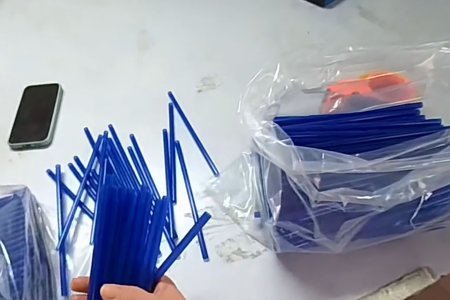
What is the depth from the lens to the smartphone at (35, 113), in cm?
64.7
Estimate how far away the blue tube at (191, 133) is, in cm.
60.6
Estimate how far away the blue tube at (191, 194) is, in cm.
53.3
